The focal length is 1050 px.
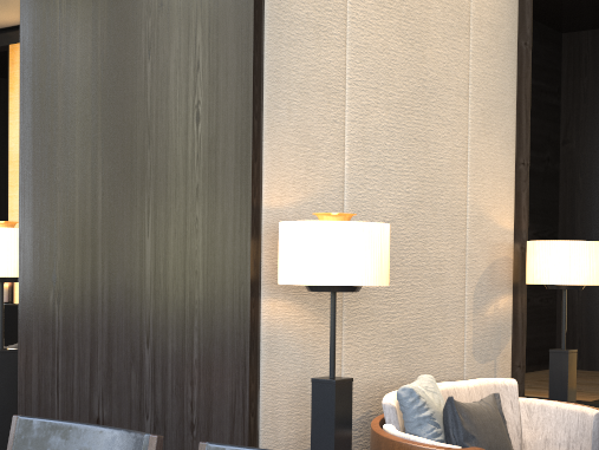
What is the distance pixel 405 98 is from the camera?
4.43m

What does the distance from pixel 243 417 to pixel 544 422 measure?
5.53 ft

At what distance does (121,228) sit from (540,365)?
9.18 m

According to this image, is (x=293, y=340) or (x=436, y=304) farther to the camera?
(x=436, y=304)

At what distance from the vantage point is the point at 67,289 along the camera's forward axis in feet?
13.8

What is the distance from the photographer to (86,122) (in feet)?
13.7

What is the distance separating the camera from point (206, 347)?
373cm

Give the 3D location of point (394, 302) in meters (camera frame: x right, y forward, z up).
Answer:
(0.39, 4.34, -0.33)

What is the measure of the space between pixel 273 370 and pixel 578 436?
64.3 inches

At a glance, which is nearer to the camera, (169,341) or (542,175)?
(169,341)

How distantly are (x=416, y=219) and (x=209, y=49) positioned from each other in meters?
1.23

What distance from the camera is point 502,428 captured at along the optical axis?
4.00 m

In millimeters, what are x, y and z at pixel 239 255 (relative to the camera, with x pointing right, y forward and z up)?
(-206, 3645, -108)

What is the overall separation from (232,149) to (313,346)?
804 mm

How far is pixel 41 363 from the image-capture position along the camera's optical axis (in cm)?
429

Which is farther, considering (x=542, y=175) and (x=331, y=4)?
(x=542, y=175)

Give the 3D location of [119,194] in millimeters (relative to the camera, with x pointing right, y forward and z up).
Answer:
(-673, 4033, 112)

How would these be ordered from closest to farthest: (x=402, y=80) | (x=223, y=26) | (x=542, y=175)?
(x=223, y=26)
(x=402, y=80)
(x=542, y=175)

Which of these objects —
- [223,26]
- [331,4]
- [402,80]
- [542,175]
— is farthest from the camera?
[542,175]

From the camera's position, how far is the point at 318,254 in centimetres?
336

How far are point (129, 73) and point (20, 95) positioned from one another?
2.11 feet

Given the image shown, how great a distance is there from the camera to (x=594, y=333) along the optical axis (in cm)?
1235

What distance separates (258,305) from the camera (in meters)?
3.68
